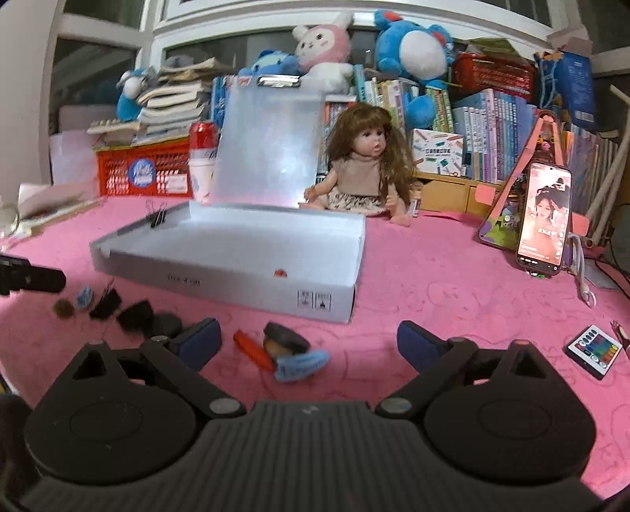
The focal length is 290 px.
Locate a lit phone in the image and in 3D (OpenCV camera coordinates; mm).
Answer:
(543, 217), at (346, -50, 334)

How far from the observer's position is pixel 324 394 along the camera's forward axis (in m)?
0.17

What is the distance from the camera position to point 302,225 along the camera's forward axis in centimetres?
45.0

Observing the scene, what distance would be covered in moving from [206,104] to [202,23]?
452mm

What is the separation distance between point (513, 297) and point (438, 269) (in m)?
0.10

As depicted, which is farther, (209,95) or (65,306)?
(209,95)

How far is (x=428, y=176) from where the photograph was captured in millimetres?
599

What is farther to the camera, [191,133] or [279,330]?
[191,133]

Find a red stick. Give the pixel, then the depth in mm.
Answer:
[252, 351], 190 mm

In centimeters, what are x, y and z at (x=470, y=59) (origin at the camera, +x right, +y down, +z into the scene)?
(39.1, -46.8, 52.7)

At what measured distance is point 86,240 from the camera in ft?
1.26

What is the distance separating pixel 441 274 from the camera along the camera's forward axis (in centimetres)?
33.5

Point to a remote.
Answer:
(595, 351)

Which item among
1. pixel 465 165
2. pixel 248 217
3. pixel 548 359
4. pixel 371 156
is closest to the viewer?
pixel 548 359

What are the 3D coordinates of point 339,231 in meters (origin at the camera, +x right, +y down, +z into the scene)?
(0.043, -0.029, 0.440)

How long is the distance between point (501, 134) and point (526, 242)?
0.37 m

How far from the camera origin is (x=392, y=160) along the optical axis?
54.1cm

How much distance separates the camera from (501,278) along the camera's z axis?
1.080 feet

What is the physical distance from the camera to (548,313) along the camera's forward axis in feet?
0.80

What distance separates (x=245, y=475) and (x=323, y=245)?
357mm
